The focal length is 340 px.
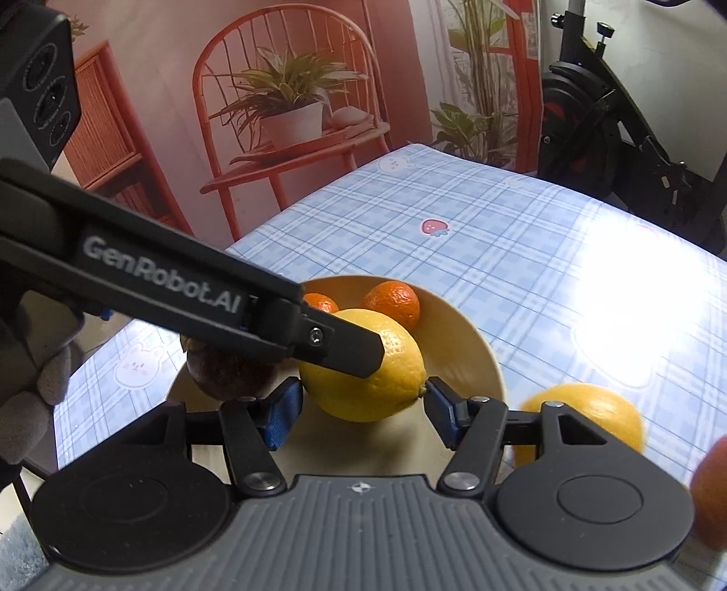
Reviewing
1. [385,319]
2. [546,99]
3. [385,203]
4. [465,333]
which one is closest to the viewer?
[385,319]

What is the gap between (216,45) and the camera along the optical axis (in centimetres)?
48.9

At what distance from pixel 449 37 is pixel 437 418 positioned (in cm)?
86.2

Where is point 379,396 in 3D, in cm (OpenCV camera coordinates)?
(0.7, 3.8, 13.8)

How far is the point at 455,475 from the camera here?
6.0 centimetres

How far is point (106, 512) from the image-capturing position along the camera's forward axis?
3.8 cm

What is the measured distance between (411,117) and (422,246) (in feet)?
1.99

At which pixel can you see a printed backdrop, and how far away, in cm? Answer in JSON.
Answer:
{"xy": [282, 114], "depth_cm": 63.8}

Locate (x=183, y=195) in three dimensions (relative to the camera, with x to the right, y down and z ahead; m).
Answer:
(-0.405, -0.247, 0.669)

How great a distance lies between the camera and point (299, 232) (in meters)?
0.34

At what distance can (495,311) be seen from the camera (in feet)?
0.72

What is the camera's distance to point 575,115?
75.1 cm

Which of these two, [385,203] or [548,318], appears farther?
[385,203]

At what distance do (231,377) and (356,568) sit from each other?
0.489 feet

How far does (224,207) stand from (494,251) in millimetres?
661

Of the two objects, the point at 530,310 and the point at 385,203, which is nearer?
the point at 530,310

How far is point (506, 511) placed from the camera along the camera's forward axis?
0.05 metres

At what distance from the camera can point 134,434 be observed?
66 mm
